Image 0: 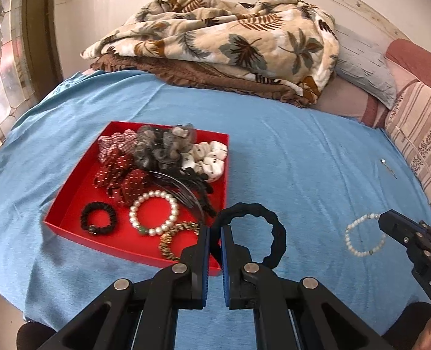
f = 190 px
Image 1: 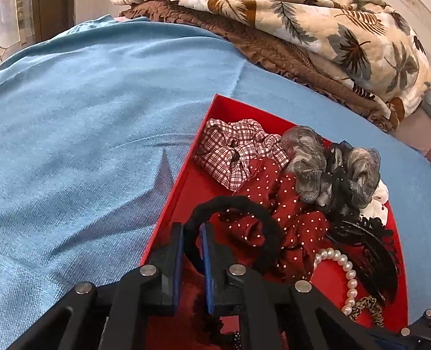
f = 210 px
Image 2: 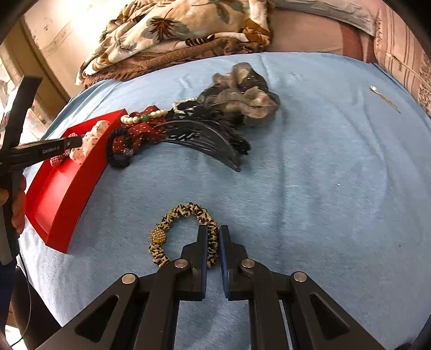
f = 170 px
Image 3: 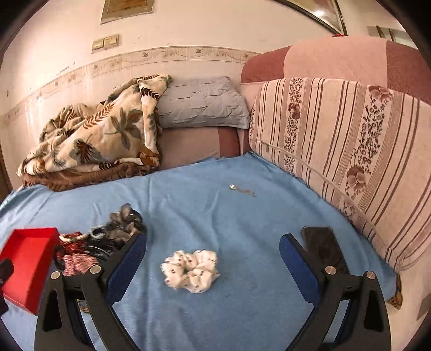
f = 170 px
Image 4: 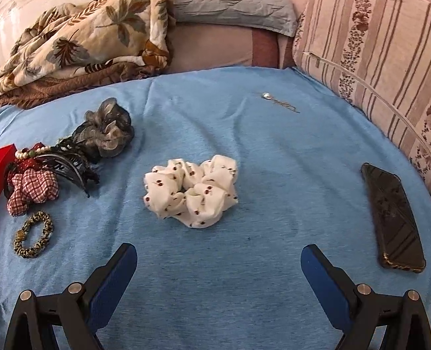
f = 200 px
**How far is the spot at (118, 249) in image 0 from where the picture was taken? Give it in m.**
0.170 m

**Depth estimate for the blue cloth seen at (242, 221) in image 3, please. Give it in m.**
0.349 m

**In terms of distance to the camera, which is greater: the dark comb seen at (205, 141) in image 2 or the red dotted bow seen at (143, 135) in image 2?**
the red dotted bow

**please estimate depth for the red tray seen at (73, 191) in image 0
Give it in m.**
0.229 m

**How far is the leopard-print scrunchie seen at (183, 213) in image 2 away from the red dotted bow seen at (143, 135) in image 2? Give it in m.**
0.121 m

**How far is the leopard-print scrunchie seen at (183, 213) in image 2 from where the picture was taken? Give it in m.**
0.139 m

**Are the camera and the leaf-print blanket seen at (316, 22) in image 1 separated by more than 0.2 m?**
yep

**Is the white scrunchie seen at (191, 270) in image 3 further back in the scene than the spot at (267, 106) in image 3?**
nope

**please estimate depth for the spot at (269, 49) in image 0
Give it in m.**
0.440 m

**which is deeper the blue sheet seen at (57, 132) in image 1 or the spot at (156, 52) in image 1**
the spot at (156, 52) in image 1

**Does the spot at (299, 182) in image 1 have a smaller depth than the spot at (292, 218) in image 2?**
nope

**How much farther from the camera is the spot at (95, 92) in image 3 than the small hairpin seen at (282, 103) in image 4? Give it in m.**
0.263 m

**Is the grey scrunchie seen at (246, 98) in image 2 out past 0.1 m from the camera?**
yep

